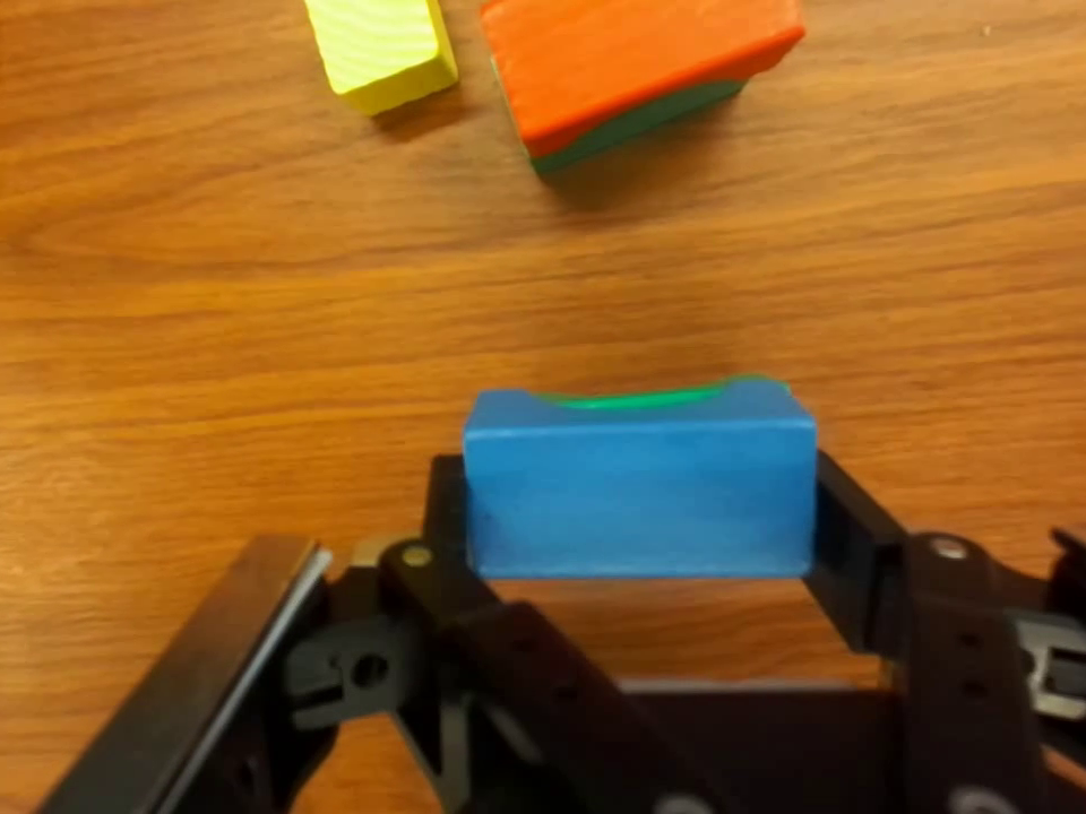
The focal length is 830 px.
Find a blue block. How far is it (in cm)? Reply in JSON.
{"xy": [658, 487], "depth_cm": 14.9}
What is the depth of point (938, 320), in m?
0.23
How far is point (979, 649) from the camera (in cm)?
9.2
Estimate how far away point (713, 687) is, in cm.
9.6
